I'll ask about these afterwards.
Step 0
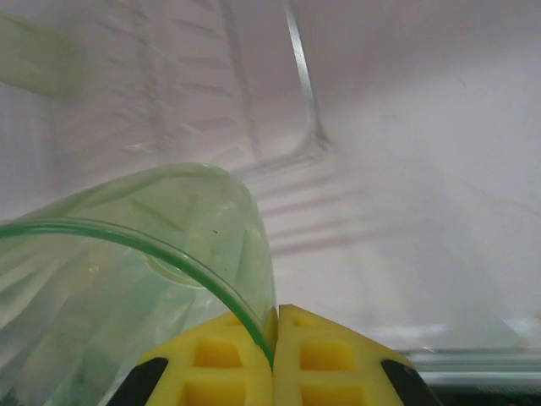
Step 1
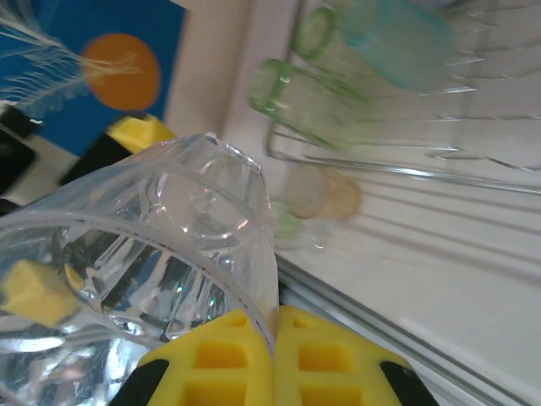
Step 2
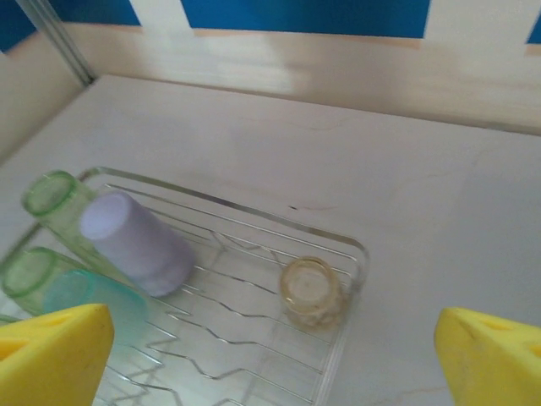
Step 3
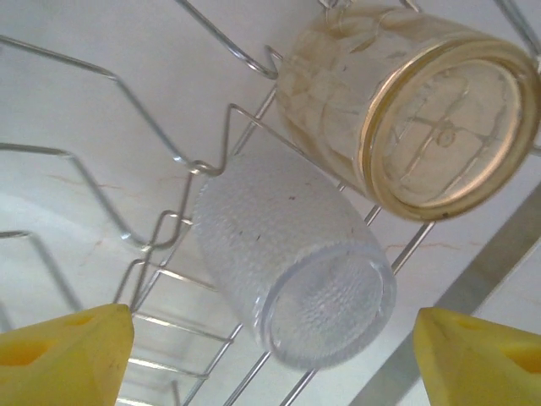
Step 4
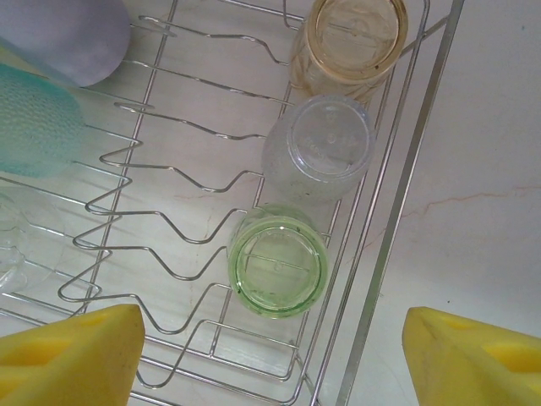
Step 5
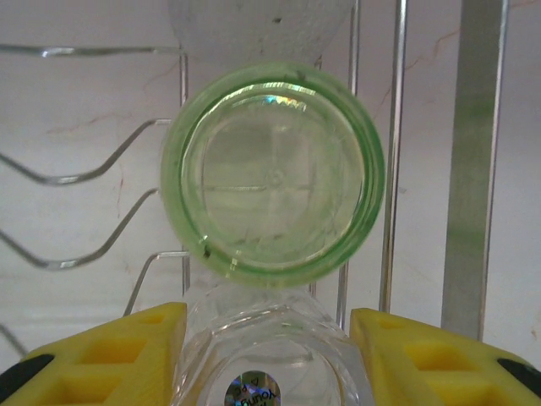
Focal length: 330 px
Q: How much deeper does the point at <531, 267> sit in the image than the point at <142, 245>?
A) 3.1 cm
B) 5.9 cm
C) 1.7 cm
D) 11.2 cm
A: A
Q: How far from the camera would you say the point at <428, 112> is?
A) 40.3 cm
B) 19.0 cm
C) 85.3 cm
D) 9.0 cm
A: B
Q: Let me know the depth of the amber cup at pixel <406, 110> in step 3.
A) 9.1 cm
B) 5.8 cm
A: A
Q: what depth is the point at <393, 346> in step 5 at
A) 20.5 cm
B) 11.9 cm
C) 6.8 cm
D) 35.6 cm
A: C
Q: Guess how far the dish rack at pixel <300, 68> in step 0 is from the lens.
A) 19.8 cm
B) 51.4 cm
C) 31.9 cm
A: C
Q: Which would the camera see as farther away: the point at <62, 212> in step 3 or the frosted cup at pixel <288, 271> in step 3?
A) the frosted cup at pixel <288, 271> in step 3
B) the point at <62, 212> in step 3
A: B
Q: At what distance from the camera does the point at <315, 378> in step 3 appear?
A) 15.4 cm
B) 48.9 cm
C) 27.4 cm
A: C
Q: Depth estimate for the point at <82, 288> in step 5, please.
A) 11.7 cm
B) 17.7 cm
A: B
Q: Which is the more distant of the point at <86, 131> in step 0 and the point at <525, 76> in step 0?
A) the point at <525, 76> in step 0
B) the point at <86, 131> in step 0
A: B
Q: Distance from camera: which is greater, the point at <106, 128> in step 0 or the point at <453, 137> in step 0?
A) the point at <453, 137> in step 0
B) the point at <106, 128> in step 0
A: B
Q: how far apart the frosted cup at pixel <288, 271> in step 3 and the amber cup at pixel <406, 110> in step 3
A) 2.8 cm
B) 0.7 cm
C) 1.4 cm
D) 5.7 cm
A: D
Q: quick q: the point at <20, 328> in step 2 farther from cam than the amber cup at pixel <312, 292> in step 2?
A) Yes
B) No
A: B
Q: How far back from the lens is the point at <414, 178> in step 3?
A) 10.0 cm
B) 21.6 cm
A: A
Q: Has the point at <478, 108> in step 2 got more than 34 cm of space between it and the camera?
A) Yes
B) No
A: A
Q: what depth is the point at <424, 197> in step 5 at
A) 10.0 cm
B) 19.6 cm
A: B
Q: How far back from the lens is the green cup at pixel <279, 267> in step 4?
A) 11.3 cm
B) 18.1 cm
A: B
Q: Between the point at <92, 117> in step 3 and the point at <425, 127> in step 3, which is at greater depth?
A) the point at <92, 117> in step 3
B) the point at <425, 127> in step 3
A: A
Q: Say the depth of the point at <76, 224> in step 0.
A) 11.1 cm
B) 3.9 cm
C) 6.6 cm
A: C
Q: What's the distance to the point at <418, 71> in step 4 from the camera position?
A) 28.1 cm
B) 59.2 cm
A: A
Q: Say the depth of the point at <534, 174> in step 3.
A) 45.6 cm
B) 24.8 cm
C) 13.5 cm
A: B
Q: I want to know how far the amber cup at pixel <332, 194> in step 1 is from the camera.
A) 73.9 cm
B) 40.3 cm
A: B
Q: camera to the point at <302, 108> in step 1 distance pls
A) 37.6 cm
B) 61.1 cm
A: A
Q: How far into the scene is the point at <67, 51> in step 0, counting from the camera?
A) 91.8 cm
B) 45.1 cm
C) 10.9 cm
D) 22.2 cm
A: B
